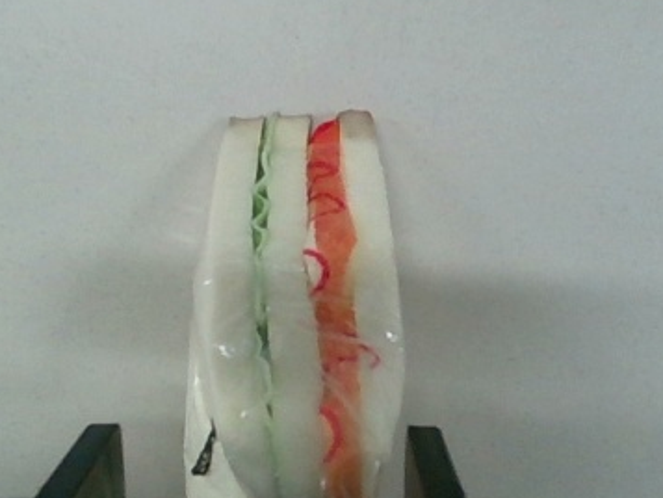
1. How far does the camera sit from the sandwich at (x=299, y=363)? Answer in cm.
About 16.9 centimetres.
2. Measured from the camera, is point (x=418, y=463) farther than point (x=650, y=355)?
no
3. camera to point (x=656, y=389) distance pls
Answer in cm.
Maybe 25.6 centimetres.
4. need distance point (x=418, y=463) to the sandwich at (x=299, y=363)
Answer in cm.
4.3 centimetres
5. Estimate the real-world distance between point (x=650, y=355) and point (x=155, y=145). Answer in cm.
About 18.3 centimetres apart.
